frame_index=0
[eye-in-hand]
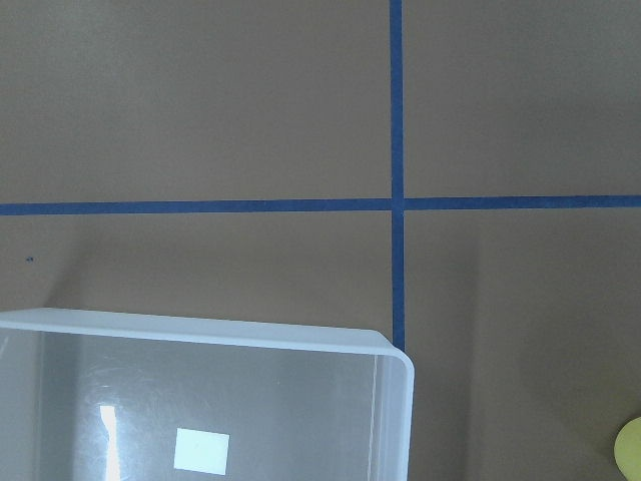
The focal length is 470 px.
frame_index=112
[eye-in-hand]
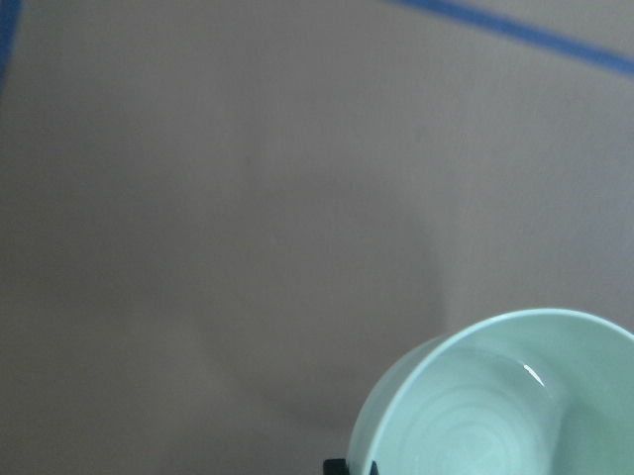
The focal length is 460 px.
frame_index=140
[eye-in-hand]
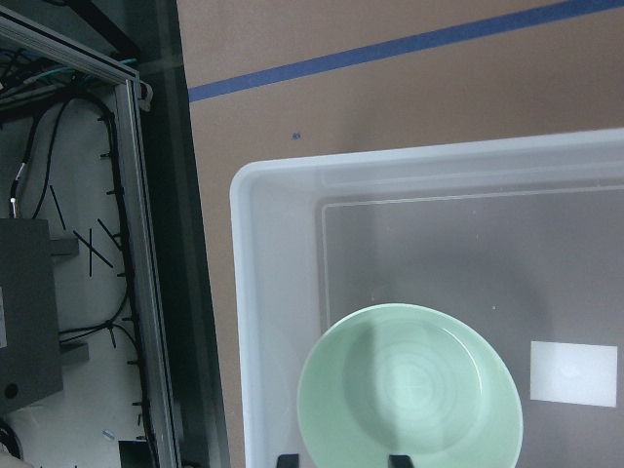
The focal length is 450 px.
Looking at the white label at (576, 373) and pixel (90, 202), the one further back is pixel (90, 202).
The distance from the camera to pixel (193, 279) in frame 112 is 212 millimeters.
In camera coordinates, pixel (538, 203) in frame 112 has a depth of 236 millimeters.
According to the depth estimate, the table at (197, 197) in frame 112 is 212 millimeters from the camera.
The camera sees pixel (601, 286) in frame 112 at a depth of 242 millimeters.
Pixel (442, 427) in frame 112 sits 209 millimeters from the camera.
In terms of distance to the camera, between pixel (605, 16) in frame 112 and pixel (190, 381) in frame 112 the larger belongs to pixel (605, 16) in frame 112.
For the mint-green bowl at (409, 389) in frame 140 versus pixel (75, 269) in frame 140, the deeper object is pixel (75, 269) in frame 140.
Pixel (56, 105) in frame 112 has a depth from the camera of 205 millimeters.
